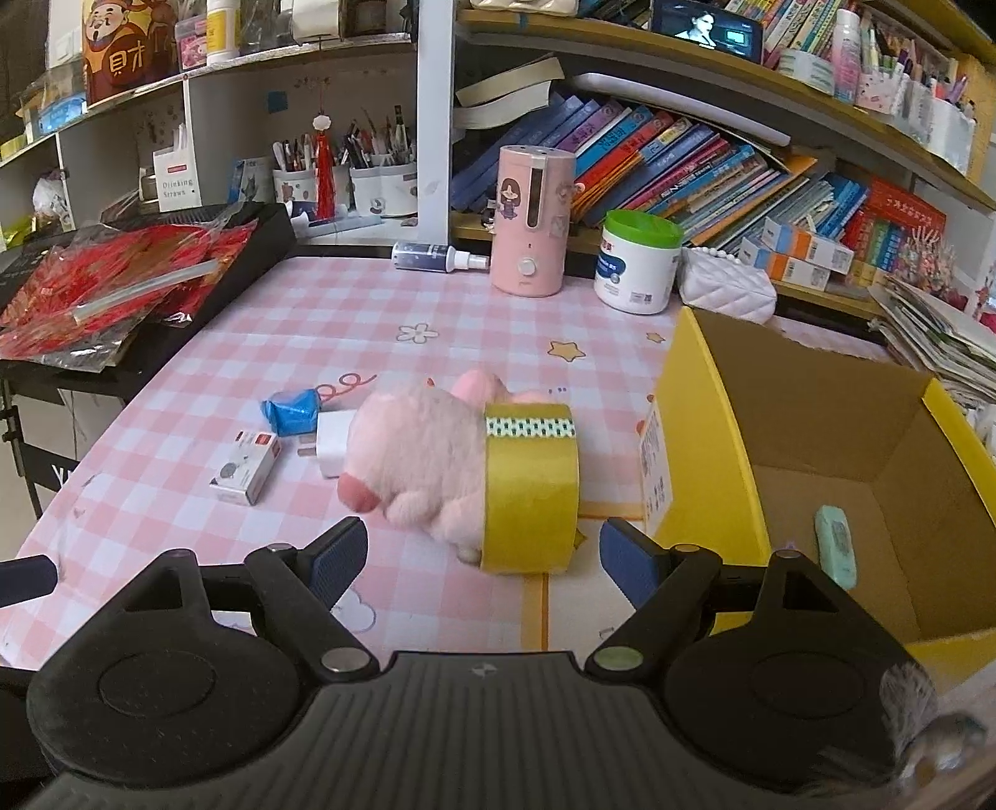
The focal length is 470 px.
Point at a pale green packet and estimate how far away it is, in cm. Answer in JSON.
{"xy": [838, 551], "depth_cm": 23.4}
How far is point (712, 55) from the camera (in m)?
0.380
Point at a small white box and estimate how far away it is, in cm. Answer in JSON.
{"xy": [245, 473], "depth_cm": 27.5}
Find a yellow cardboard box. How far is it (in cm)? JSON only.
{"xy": [704, 399], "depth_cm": 20.8}
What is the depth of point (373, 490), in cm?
21.3
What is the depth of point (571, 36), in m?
0.428
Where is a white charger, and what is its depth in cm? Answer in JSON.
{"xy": [329, 445], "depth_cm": 28.8}
